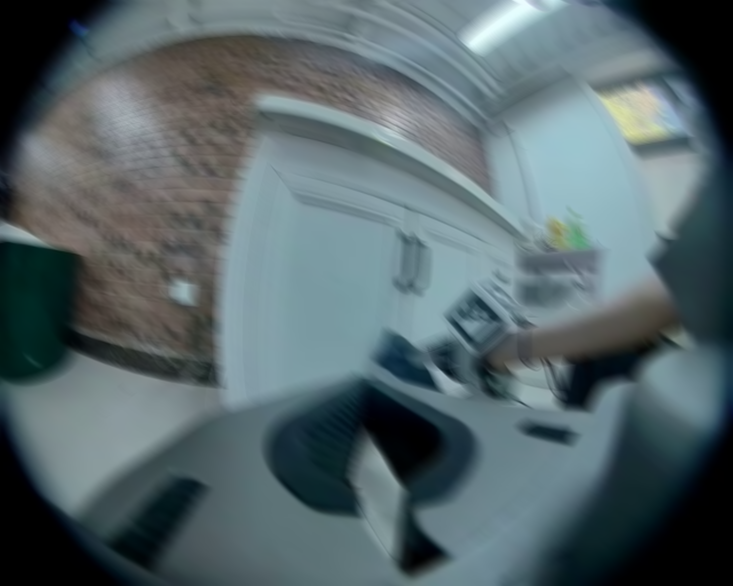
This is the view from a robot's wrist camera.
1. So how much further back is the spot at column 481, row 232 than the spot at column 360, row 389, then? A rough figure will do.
400 mm
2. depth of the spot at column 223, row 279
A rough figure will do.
228 mm
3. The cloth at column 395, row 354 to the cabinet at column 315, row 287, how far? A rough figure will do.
188 mm
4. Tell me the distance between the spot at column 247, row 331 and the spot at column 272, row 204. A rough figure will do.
215 mm
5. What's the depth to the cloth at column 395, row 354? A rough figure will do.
302 mm
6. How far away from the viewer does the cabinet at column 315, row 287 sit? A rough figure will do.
294 mm
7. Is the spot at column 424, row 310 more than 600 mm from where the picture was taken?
no
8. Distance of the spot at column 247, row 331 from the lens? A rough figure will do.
246 mm
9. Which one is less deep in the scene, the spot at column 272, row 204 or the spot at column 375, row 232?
the spot at column 272, row 204
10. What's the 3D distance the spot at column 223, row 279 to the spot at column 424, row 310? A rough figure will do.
407 mm
